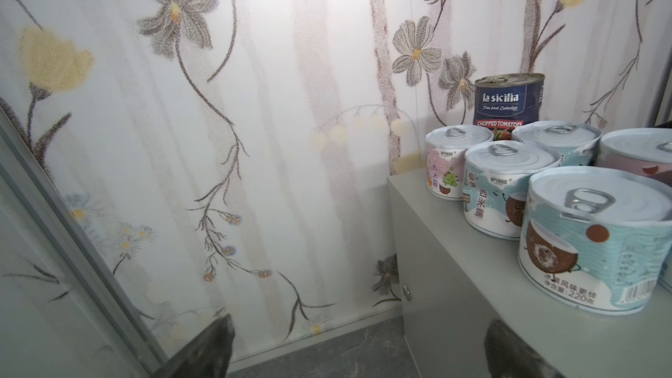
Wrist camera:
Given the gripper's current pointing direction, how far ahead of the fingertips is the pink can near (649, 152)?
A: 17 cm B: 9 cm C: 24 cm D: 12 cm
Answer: D
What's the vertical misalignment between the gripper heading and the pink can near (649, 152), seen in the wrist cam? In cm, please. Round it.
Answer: Up 2 cm
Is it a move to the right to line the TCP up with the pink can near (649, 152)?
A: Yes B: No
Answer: A
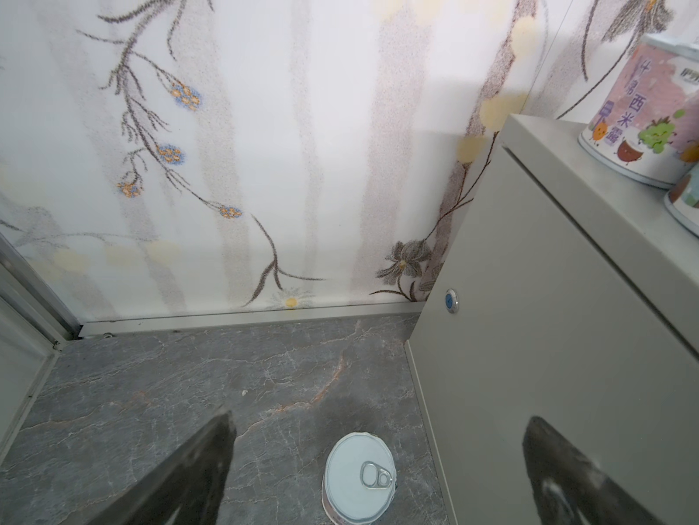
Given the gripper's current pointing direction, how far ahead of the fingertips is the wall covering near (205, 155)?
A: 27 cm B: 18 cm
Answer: A
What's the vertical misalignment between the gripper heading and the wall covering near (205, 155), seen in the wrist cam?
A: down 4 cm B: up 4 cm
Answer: B
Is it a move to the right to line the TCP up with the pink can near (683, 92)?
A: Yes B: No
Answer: A
